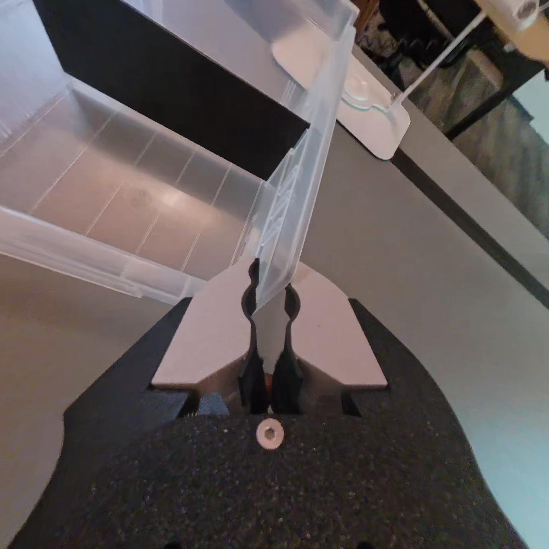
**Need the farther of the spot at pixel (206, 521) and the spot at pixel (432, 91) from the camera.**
the spot at pixel (432, 91)

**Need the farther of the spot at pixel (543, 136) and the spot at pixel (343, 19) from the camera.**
the spot at pixel (543, 136)

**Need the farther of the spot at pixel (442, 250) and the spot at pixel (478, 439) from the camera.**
the spot at pixel (442, 250)

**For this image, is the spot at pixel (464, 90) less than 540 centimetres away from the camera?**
yep

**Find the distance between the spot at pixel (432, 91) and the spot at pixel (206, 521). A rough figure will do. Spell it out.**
three hundred twenty-eight centimetres

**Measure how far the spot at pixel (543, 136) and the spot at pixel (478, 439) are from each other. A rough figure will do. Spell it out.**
four hundred ninety-seven centimetres

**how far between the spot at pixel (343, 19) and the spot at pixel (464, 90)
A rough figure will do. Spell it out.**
three hundred fifty-two centimetres

